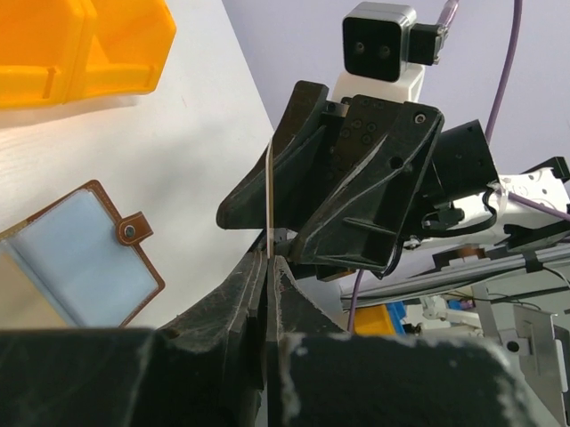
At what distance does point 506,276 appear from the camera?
2.645ft

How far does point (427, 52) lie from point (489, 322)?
783mm

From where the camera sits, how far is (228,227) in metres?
0.203

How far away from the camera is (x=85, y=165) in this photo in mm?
308

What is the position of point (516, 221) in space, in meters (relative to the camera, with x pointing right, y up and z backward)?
(0.267, -0.009, -0.446)

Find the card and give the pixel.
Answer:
[270,200]

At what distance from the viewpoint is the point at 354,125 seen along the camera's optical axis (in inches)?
10.03

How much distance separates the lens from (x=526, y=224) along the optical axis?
17.62 inches

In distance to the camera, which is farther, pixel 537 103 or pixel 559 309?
pixel 559 309

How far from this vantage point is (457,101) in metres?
0.717

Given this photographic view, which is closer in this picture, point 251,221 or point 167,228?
point 251,221

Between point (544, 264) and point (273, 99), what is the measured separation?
63.4 centimetres

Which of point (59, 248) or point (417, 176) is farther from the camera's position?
point (59, 248)

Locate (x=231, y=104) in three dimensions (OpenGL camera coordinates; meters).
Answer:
(-0.086, 0.174, -0.619)

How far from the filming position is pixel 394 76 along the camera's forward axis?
0.259 metres

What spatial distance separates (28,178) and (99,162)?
70mm

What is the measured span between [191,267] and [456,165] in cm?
26.8

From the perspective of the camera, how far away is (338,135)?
25.9cm
